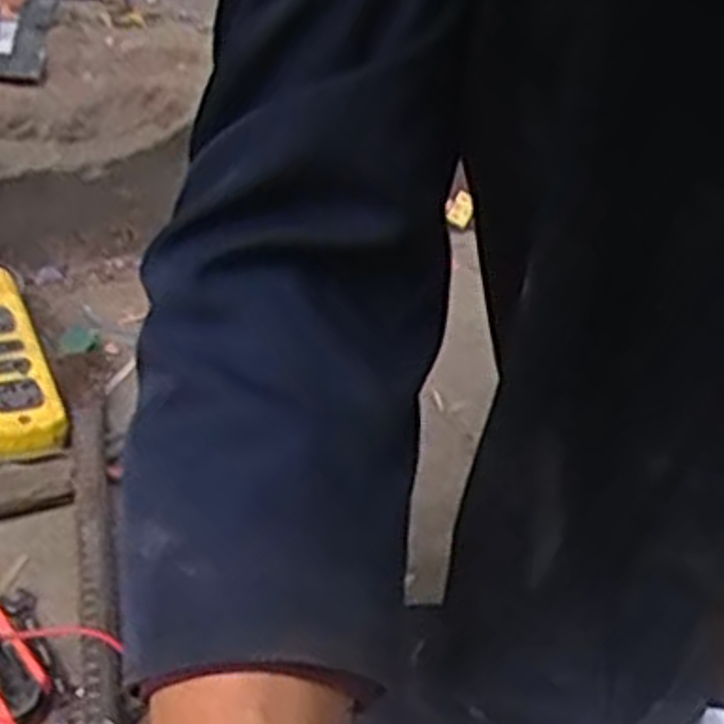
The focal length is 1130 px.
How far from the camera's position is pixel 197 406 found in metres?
0.327

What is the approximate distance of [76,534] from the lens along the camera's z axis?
72.7 centimetres

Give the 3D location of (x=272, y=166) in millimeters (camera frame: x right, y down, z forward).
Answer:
(-25, -54, 326)

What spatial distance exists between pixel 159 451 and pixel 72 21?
82.0 cm

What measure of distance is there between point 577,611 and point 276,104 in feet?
0.775

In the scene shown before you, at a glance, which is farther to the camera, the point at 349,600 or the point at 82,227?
the point at 82,227

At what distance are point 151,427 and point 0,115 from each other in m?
0.692

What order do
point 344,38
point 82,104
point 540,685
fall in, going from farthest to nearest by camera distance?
point 82,104, point 540,685, point 344,38

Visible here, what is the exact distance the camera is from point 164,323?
0.336 meters

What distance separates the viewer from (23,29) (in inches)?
40.87

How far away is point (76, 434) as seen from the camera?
785 mm

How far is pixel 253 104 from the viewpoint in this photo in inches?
12.79

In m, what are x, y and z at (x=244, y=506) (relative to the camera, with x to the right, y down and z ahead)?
(-0.032, 0.040, 0.310)

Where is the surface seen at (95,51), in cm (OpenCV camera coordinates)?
(-22.7, -26.1, 101.4)

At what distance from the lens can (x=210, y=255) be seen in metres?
0.332

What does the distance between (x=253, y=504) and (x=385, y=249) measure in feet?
0.273

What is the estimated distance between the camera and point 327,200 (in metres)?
0.325

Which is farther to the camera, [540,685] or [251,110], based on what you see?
[540,685]

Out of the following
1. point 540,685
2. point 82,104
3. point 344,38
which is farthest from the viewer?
point 82,104

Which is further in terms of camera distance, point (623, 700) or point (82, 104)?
point (82, 104)

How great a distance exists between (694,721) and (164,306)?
0.416 m

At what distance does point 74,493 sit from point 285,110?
48.4cm

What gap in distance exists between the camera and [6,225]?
95.9 centimetres
